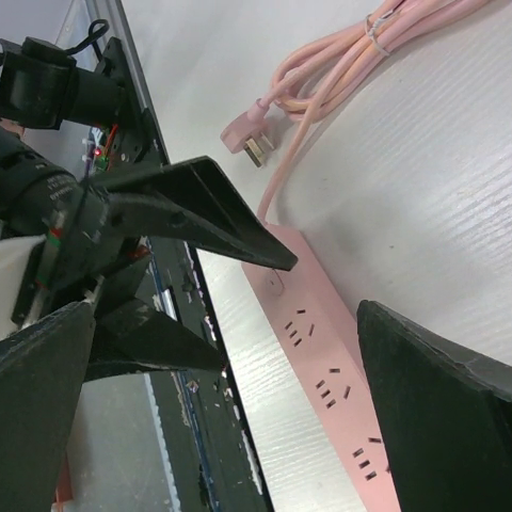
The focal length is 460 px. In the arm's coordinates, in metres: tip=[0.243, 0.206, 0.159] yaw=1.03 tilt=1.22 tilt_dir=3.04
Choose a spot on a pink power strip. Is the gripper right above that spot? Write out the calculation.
Pink power strip: pixel (313, 320)
Going straight down, the gripper lands at: (440, 311)
Offset right in the picture ≈ -0.066 m
Offset up in the picture ≈ -0.005 m
Picture right, in the arm's axes = (cos(yaw), sin(yaw)) = (cos(1.03), sin(1.03)) = (0.515, 0.857)
Picture up, in the arm's axes = (-sin(yaw), cos(yaw)) = (-0.857, 0.515)
Move = offset right * picture right + offset up * picture up = -0.066 * (0.515, 0.857) + (-0.005) * (-0.857, 0.515) = (-0.030, -0.059) m
New position = tip + move = (0.243, 0.206) + (-0.030, -0.059) = (0.213, 0.147) m
Length of the move = sqrt((-0.030)^2 + (-0.059)^2) = 0.066 m
Lined up (within 0.02 m)? 0.066 >= 0.02, so no
